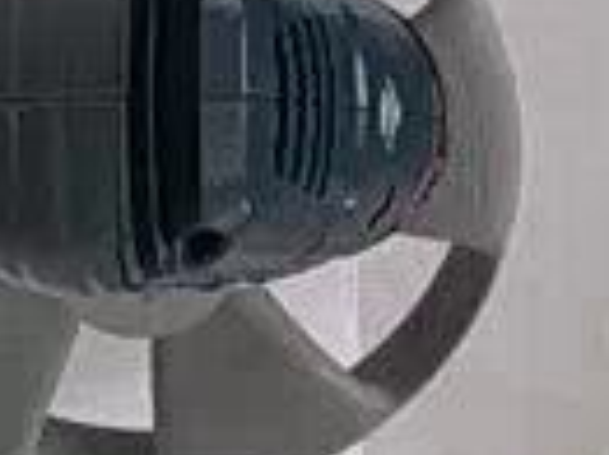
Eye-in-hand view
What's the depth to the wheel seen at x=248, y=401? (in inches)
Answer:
Close to 16.3 inches.
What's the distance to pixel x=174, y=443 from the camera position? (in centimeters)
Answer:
About 42.6 centimeters.
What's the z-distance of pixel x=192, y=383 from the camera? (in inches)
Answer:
It's 16.2 inches away.
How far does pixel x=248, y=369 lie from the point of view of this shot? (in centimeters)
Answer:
Depth: 40.6 centimeters.
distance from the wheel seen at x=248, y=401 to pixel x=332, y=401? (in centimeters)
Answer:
Just about 3.4 centimeters.
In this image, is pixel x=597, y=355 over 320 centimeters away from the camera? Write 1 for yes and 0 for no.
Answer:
0
